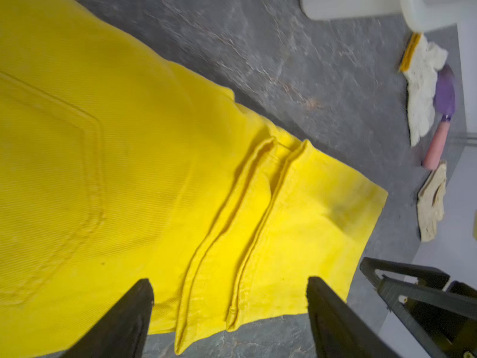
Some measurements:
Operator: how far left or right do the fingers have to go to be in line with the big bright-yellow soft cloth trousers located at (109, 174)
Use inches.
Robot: I'd say 3.0 inches left.
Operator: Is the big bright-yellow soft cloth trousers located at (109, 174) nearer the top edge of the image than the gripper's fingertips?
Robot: Yes.
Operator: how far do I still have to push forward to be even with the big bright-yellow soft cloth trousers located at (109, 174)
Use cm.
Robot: Looks like 5.9 centimetres.
